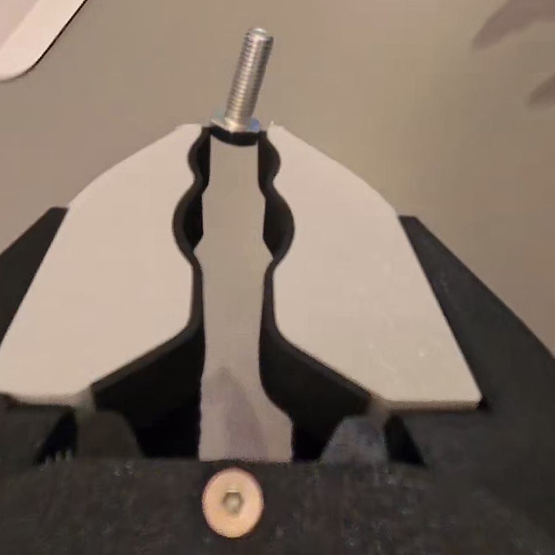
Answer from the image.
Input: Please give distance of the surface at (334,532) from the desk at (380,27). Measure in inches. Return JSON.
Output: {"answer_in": 15.5}
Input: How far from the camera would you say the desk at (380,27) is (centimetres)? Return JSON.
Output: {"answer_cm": 36.7}
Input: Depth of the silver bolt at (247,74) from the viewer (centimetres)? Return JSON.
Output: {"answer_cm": 11.6}
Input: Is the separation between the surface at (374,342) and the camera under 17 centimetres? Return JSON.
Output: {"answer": true}
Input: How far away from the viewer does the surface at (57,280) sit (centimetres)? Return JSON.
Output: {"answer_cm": 7.8}
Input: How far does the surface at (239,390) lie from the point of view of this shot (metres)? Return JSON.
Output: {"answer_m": 0.315}
